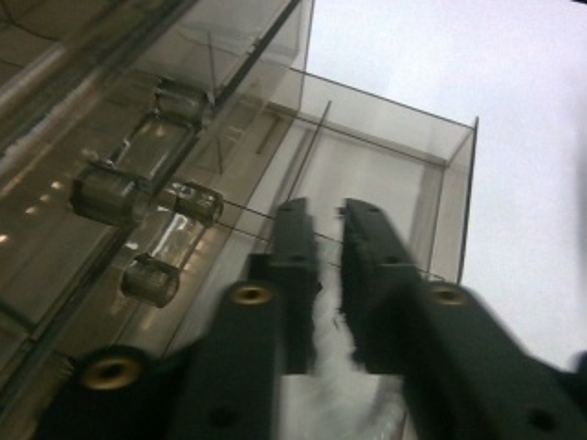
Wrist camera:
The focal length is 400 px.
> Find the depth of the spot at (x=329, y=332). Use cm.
14.5
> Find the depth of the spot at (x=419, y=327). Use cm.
6.8
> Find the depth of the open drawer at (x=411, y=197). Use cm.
18.7
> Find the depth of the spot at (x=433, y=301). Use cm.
7.0
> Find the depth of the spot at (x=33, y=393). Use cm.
7.1
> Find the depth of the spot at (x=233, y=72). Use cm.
11.8
